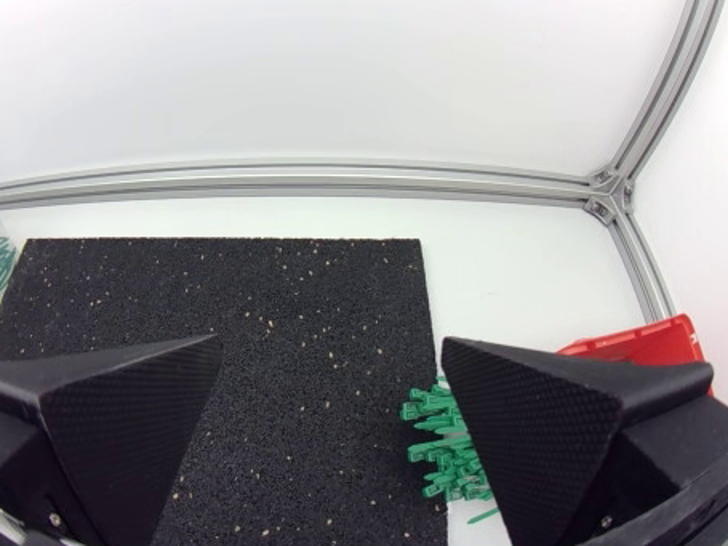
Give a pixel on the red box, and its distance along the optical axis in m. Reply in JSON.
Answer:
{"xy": [639, 337], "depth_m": 0.274}

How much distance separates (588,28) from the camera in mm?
308

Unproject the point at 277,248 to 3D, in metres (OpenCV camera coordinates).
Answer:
(-0.102, -0.028, 0.423)

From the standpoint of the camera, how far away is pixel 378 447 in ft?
1.03

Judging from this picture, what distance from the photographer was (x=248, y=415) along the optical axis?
318 mm

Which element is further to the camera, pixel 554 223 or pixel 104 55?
pixel 554 223

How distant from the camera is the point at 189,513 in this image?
257 mm

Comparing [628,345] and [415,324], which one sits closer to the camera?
[628,345]

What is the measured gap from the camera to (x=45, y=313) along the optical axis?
0.34 m

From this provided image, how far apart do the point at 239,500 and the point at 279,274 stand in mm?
247

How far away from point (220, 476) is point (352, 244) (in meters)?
0.30

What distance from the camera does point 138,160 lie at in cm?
45.2

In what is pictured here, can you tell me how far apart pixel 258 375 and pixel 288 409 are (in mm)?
46

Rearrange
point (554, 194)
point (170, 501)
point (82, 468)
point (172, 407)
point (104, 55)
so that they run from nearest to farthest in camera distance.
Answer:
point (82, 468) < point (172, 407) < point (170, 501) < point (104, 55) < point (554, 194)

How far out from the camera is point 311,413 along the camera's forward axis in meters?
0.33

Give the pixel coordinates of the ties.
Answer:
(444,445)

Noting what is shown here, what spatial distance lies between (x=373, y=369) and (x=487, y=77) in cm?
36.6

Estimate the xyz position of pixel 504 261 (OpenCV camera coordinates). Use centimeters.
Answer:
(18.7, -1.3, 45.7)

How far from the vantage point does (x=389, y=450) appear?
1.028 feet
